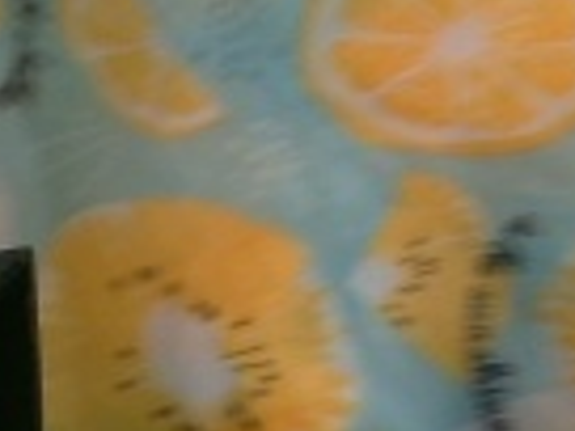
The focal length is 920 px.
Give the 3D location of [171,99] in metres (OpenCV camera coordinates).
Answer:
(-0.019, -0.019, 0.150)

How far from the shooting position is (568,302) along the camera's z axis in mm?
128

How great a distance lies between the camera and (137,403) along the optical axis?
12.8 centimetres

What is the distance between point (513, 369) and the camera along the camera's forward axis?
12.4 cm

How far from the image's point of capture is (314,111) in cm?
14.8

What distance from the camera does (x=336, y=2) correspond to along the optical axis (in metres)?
0.16

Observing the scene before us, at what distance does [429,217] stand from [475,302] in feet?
0.05

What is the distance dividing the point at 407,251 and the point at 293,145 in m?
0.03

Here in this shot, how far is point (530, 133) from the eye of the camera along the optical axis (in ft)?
0.46

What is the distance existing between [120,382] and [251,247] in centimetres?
2.8

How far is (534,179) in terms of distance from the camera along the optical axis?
0.14 m

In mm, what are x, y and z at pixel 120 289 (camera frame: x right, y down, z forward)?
(-25, 11, 136)

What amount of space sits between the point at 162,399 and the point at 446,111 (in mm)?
62

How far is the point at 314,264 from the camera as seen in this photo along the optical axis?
0.445 feet

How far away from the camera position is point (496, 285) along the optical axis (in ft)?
0.43

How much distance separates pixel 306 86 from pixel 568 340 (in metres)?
0.06

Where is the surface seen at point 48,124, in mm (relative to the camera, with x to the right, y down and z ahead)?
(-38, -14, 144)

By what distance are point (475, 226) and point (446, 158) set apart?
12mm
